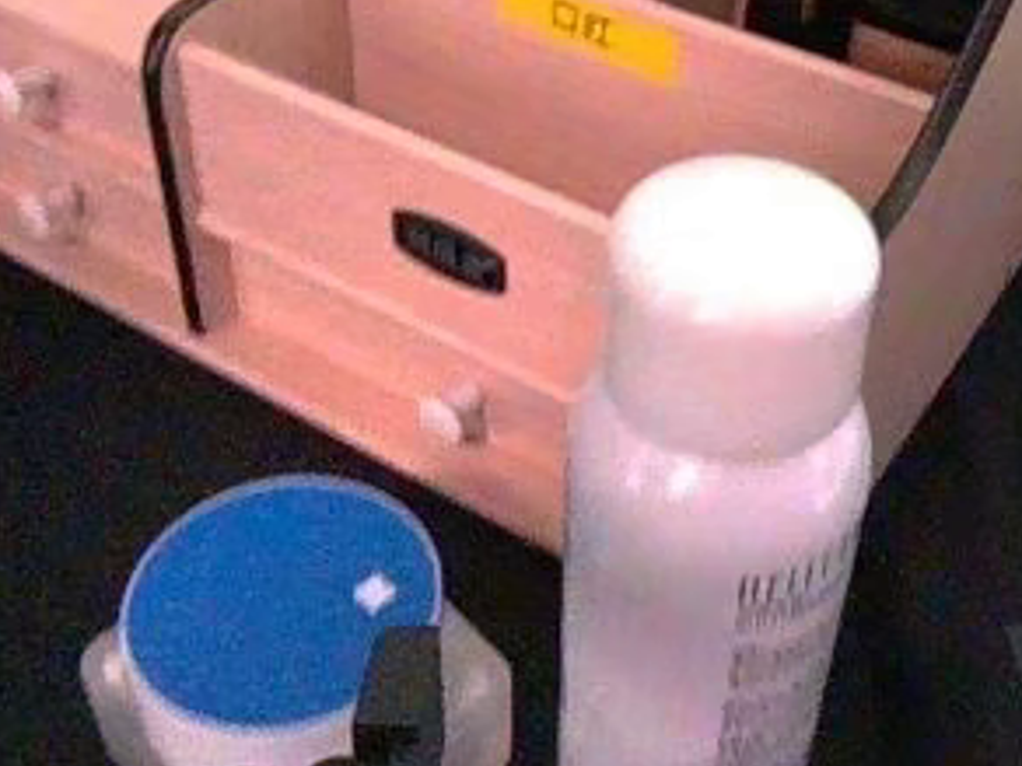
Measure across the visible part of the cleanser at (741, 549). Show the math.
Real size ≈ 4.0 cm
Edges: (569, 538), (852, 557)
Size in pixels = √((852 - 569)² + (557 - 538)²) = 284 px
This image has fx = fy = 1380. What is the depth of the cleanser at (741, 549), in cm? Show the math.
Depth = focal length · real size / size in pixels = 1380 · 4.0 / 284 = 19.4 cm
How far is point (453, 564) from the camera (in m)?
0.32
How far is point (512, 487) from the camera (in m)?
0.32
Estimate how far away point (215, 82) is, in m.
0.31
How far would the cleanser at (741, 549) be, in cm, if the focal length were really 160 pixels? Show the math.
Depth = focal length · real size / size in pixels = 160 · 4.0 / 284 = 2.3 cm
